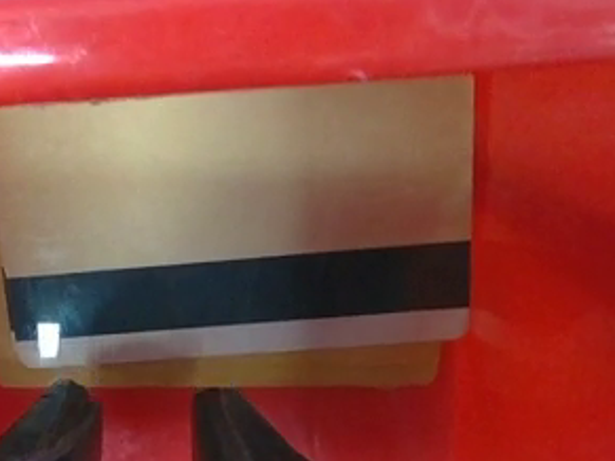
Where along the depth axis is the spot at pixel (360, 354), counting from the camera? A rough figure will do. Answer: The depth is 16cm.
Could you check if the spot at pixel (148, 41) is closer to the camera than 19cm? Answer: yep
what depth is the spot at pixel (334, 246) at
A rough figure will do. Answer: About 16cm from the camera.
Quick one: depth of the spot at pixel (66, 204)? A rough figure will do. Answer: 15cm.
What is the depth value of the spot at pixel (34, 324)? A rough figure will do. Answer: It's roughly 15cm from the lens.
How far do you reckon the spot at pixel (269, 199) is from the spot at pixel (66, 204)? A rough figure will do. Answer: I'd say 4cm.
